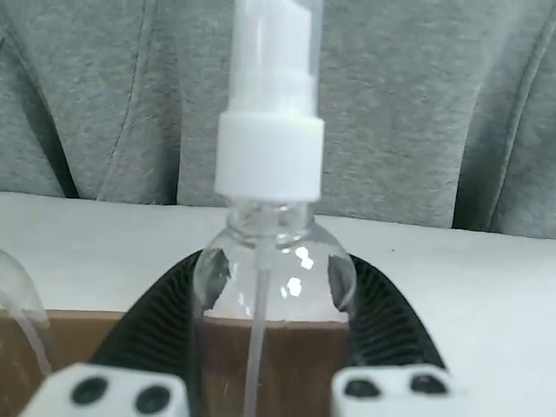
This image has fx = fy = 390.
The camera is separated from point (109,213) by 356 mm.
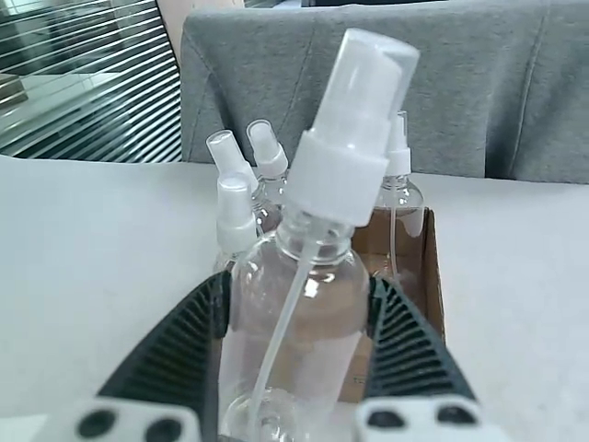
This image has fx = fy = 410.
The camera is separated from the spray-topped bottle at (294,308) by 118 mm.
